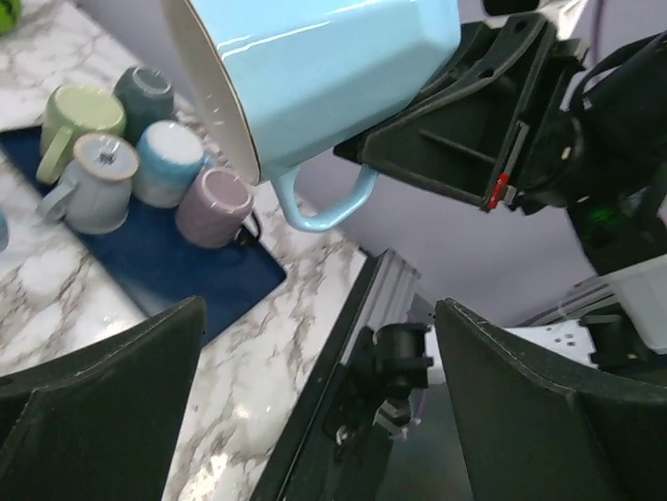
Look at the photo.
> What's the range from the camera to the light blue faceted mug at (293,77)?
I'd say 5.7 inches.
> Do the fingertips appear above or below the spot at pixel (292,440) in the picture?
In the picture, the fingertips are above the spot at pixel (292,440).
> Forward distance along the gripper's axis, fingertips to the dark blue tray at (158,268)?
The dark blue tray: 9.7 inches.
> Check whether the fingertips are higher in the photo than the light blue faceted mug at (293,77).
No.
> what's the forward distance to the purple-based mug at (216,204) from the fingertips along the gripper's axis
Estimated 12.2 inches.
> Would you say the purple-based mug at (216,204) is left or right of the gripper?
Looks like left.
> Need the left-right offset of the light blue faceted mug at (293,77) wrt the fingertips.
It's 0.3 inches left.
